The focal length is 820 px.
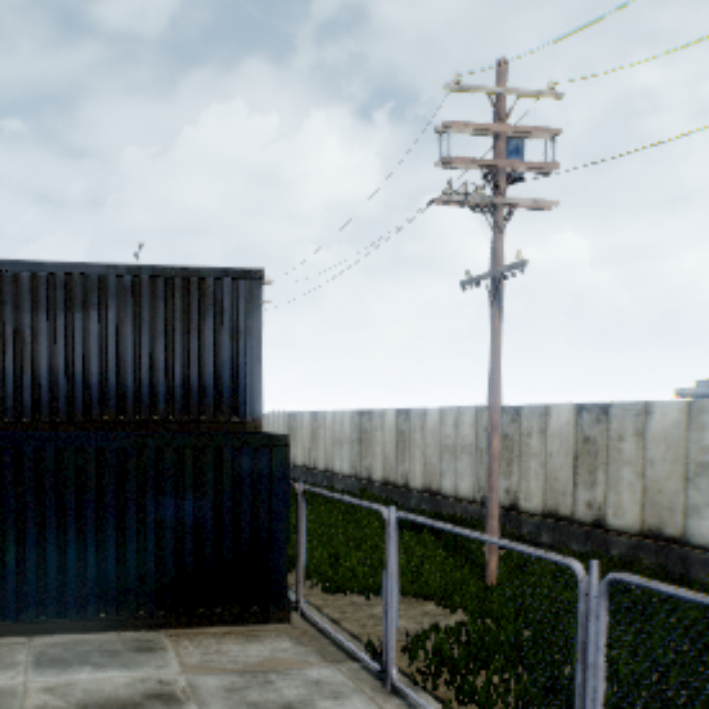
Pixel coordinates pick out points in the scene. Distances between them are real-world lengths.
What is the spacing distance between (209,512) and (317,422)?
93.0 feet

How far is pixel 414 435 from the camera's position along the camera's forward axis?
29895 millimetres

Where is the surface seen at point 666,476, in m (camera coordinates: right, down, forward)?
(6.34, 2.70, 18.18)

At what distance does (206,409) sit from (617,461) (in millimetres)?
9891

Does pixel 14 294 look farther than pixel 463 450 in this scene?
No

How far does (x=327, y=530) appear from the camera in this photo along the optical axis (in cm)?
2232

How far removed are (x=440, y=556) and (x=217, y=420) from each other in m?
6.39

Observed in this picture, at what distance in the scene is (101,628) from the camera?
11539 mm

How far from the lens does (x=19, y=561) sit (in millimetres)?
11237

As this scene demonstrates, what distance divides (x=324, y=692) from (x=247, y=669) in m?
1.27

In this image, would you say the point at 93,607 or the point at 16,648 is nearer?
the point at 16,648

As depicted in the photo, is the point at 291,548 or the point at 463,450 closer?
the point at 291,548

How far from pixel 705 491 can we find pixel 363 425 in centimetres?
1866

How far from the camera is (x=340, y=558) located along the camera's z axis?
17677 mm

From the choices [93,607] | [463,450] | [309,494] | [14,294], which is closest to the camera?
[93,607]

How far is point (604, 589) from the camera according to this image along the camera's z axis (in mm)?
6049

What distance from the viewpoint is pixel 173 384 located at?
14734 mm

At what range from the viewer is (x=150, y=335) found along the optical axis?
14.7 meters

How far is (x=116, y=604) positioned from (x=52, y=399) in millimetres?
4177

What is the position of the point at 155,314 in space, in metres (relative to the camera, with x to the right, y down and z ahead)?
(-3.63, -0.66, 14.73)

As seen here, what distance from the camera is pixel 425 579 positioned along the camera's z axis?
16027 mm

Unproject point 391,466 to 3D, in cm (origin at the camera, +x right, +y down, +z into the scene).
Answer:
(129, 442, 3170)

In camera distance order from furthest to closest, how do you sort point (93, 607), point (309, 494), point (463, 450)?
1. point (309, 494)
2. point (463, 450)
3. point (93, 607)
